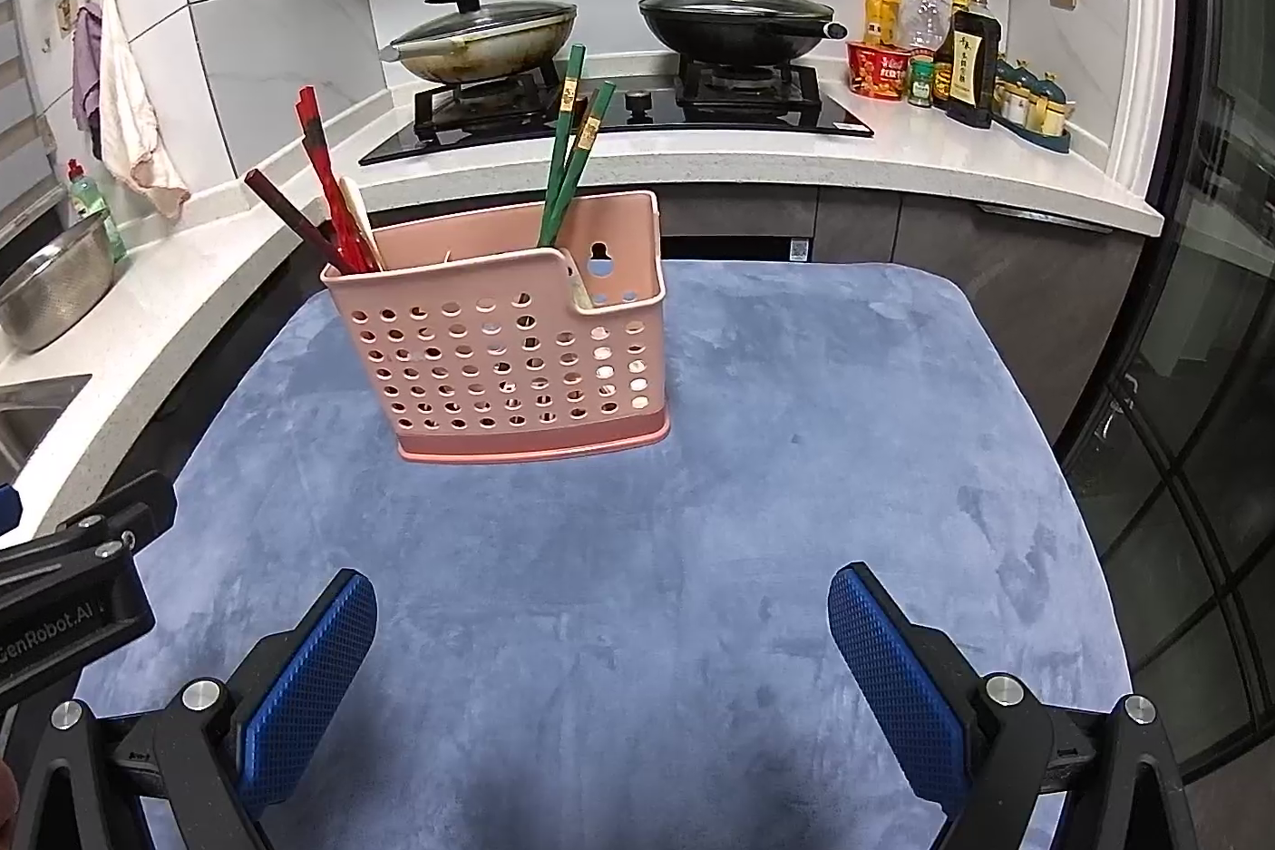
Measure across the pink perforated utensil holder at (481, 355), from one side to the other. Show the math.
Actual size ≈ 16.0 cm
Opposite edges: (485, 209), (516, 461)
Size in the image = sqrt((516 - 485)^2 + (461 - 209)^2) = 254 px
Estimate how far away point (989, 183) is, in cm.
57.2
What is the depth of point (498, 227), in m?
0.315
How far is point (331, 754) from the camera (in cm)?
22.9
